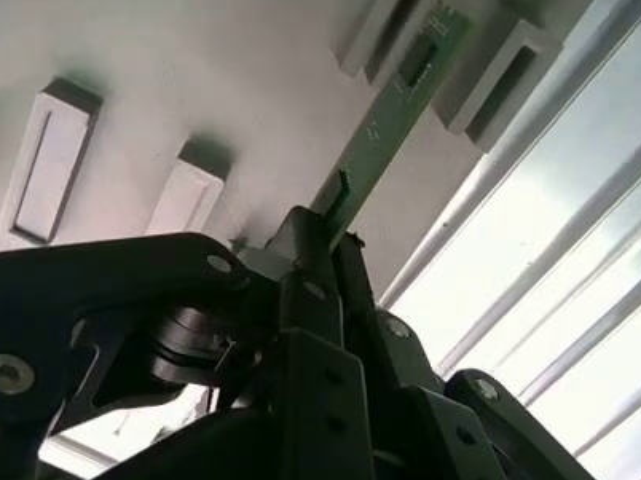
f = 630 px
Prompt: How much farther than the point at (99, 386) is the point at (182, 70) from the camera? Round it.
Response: about 0.10 metres

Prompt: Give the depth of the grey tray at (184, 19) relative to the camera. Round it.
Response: about 0.19 metres

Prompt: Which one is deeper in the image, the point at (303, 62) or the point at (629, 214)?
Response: the point at (629, 214)

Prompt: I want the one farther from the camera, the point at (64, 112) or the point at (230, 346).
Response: the point at (64, 112)

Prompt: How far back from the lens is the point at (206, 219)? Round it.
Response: about 0.22 metres

